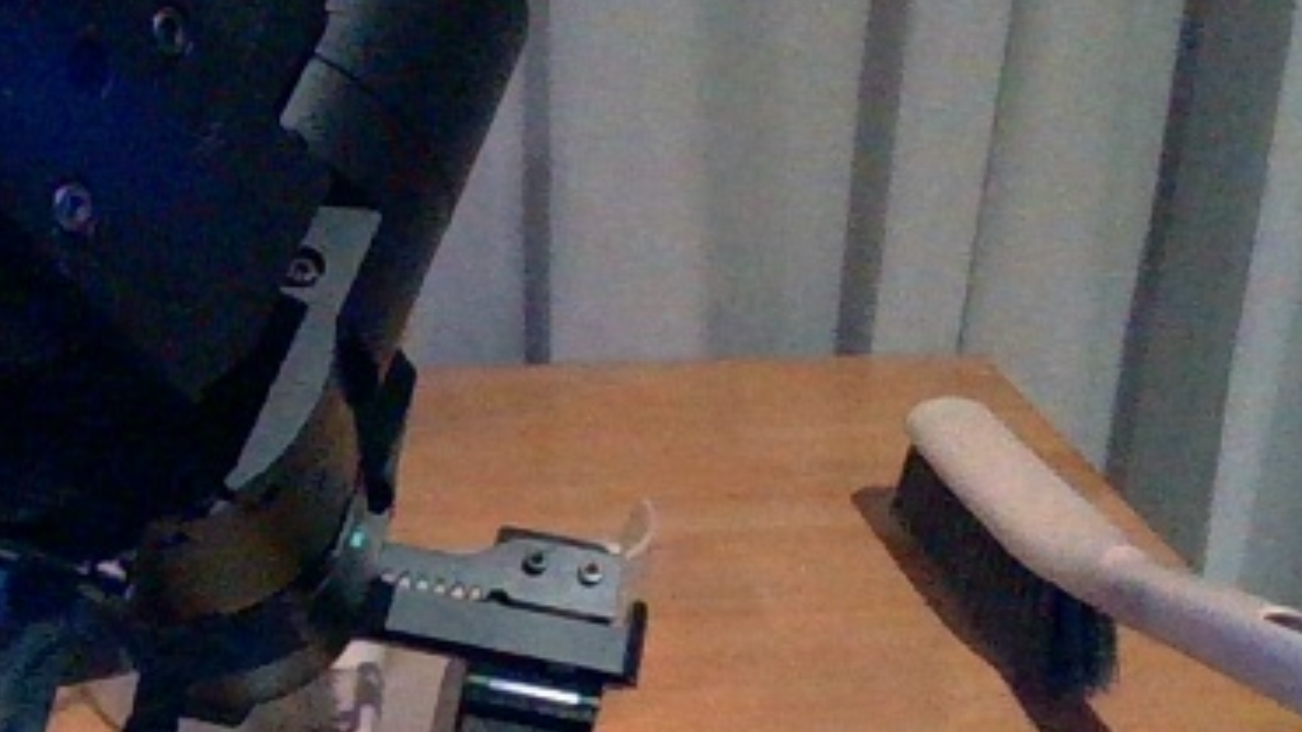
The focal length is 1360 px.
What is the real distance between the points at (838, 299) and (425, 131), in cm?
65.4
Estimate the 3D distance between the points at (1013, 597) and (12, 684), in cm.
39.8
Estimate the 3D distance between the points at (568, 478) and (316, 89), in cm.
48.0
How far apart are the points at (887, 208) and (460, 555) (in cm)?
59.5
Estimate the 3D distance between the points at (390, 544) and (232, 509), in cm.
10.9
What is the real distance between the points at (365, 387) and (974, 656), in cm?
34.8
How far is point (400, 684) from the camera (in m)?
0.349
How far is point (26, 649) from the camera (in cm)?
18.7
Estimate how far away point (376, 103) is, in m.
0.207
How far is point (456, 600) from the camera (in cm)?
29.1
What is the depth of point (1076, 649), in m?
0.483
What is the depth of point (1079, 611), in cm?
47.4
